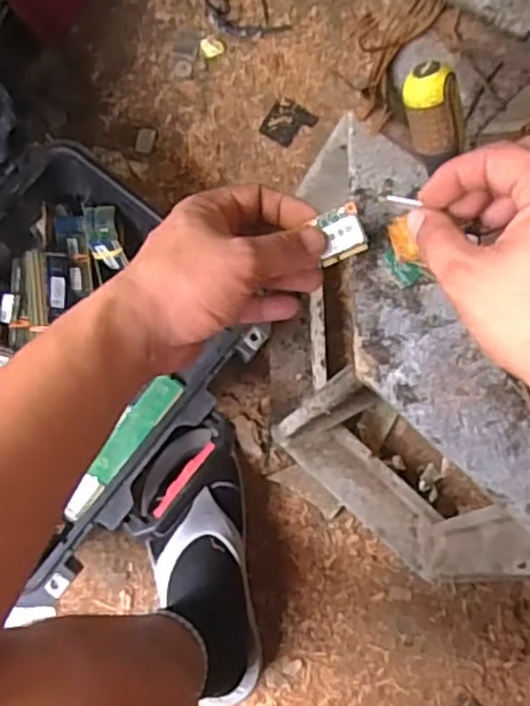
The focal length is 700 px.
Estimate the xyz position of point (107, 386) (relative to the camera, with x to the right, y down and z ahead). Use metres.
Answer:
(-0.071, 0.015, 0.313)

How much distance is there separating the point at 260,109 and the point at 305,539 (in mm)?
473

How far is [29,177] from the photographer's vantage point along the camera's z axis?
0.681 meters

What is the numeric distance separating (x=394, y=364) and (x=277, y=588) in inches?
16.62

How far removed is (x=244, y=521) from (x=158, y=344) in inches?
16.90

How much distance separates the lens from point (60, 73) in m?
0.809

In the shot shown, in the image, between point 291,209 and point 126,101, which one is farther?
point 126,101

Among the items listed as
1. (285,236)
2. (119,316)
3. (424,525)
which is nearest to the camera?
(119,316)

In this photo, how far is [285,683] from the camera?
0.716 meters

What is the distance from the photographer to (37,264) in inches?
27.92

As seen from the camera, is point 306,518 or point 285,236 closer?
point 285,236

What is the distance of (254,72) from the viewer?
0.806 metres

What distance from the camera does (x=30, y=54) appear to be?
80.3 centimetres

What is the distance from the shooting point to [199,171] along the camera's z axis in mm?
795

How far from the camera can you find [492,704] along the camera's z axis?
0.700 m

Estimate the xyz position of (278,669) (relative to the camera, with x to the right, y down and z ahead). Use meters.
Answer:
(0.015, 0.333, 0.719)

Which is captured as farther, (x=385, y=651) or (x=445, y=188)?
(x=385, y=651)

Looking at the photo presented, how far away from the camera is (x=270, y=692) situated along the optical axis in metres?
0.716

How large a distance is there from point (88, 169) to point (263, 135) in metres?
0.204

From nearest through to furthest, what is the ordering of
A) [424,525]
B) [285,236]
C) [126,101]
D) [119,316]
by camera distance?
[119,316] → [285,236] → [424,525] → [126,101]

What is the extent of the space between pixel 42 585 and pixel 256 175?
1.585ft

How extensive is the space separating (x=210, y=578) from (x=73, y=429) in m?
0.398

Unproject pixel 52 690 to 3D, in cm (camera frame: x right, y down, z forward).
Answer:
(-8.3, 13.2, 26.3)
